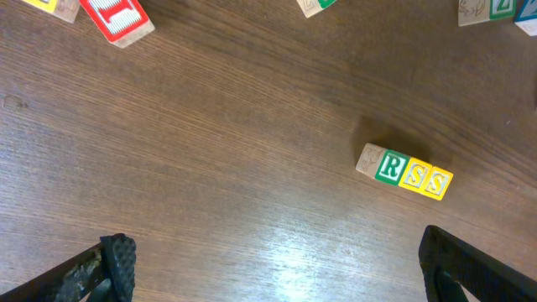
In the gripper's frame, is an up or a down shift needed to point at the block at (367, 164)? down
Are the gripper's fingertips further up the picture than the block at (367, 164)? no
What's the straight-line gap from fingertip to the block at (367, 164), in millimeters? 196 millimeters
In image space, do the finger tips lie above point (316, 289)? yes
